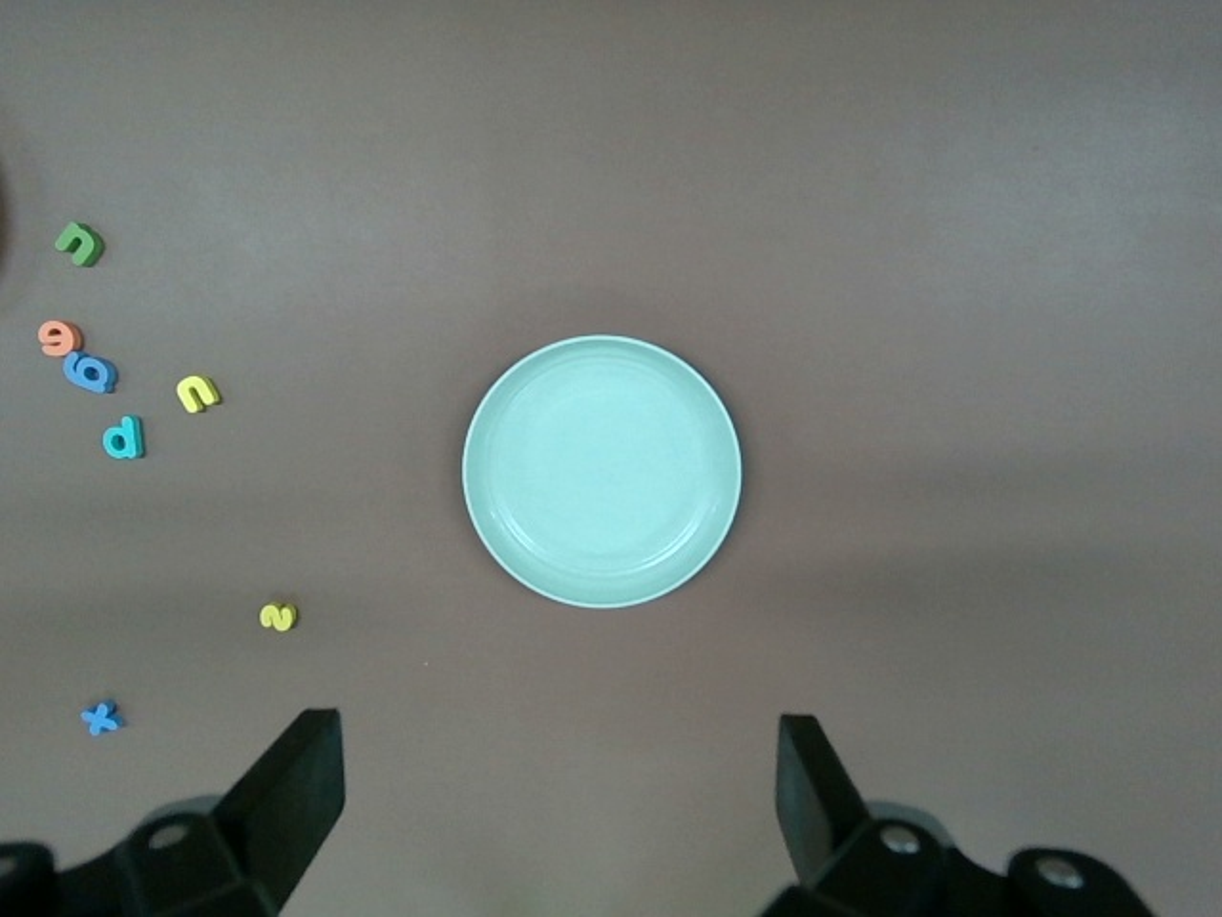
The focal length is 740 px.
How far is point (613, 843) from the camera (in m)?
0.612
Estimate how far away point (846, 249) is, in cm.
51.7
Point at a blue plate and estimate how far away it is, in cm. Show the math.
Location: (600, 457)
Opposite edges: (463, 471), (739, 471)
Apparent span = 739 - 463 = 276 px
True span: about 19.8 cm
Depth = focal length * true span / apparent span = 740 * 19.8 / 276 = 53.1 cm
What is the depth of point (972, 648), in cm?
57.0
